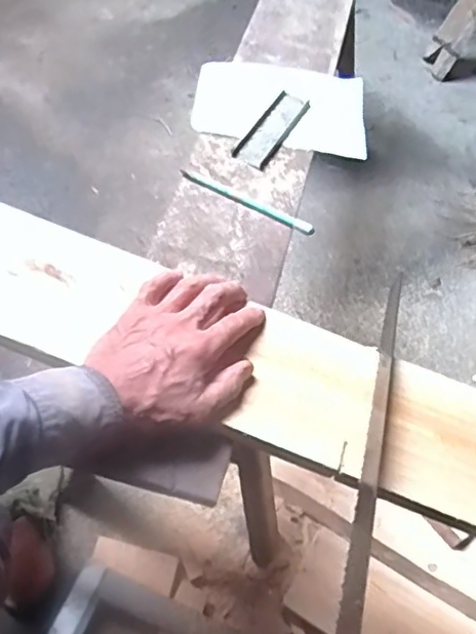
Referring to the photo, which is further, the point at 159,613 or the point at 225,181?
the point at 159,613

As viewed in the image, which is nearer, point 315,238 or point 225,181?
point 225,181

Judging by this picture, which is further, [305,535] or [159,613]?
[305,535]

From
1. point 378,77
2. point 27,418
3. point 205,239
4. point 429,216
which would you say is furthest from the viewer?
point 378,77

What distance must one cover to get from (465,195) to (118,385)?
3.856ft

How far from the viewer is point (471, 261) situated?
1.28 metres

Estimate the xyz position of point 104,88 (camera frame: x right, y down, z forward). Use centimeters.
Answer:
(-33.3, -56.7, 149.1)

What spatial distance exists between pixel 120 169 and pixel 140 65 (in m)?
0.39

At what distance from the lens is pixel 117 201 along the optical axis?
1.35 meters

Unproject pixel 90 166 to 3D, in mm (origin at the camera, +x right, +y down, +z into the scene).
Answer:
(-337, -344, 1368)

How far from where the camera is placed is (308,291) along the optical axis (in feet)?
3.95

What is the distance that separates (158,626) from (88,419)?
0.54 m

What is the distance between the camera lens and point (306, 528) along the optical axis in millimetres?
922

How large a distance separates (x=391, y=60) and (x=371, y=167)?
486 millimetres

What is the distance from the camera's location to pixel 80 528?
875 millimetres

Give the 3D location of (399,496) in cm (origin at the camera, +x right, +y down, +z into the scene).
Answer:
(12.6, 13.9, 46.5)

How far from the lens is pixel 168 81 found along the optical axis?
1.57m

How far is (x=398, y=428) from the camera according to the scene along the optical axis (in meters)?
0.49

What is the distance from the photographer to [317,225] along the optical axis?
1.30m

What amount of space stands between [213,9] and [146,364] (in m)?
1.68

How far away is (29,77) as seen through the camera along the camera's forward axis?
4.957 ft

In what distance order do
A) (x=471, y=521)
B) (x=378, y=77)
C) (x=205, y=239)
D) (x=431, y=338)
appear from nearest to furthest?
(x=471, y=521) < (x=205, y=239) < (x=431, y=338) < (x=378, y=77)

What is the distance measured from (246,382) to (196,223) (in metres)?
0.20
